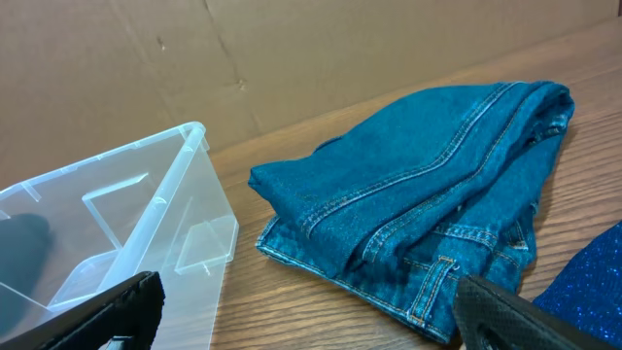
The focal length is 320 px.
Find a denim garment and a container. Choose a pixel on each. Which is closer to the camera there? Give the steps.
Denim garment: pixel (404, 205), depth ≈ 24.8 cm
Container: pixel (126, 214), depth ≈ 39.5 cm
Comparison: 24.8 < 39.5
Answer: denim garment
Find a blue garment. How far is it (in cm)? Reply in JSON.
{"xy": [581, 297], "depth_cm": 18.4}
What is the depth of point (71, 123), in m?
0.60
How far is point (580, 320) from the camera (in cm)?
17.4
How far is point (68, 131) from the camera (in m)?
0.60
